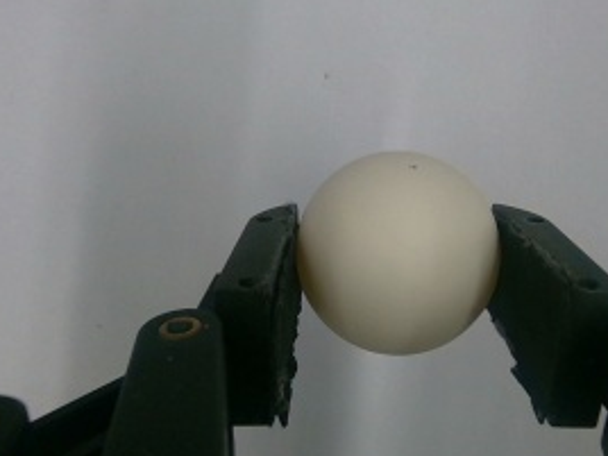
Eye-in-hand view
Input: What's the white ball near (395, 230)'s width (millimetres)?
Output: 35 mm.
